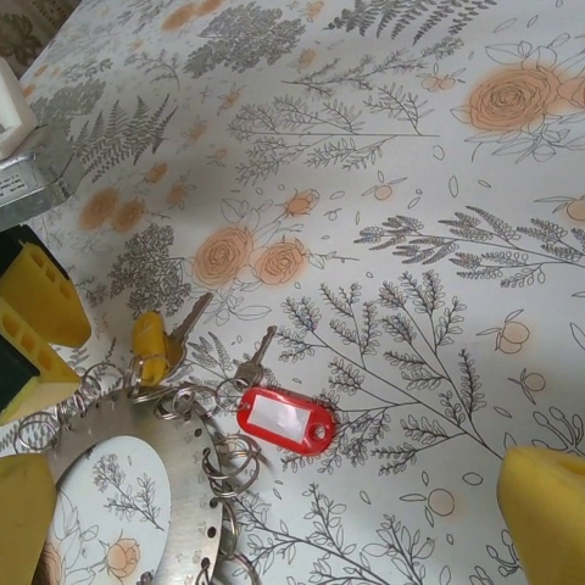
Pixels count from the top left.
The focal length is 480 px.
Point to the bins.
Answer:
I can't see the bins here.
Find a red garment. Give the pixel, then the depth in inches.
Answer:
This photo doesn't show any red garment.
